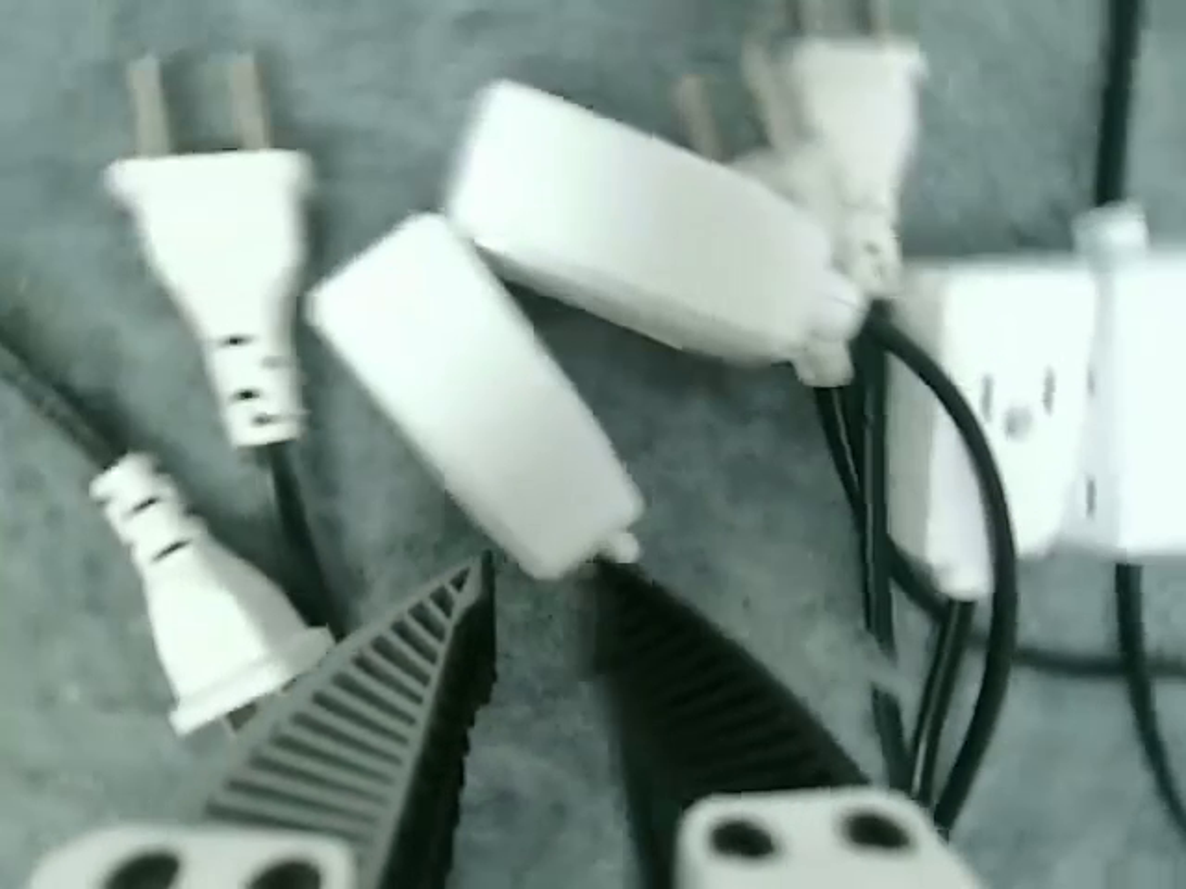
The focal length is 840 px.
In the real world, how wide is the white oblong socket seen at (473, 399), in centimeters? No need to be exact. approximately 2 cm
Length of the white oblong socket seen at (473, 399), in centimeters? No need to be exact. approximately 5 cm
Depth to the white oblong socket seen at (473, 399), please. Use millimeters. approximately 99 mm
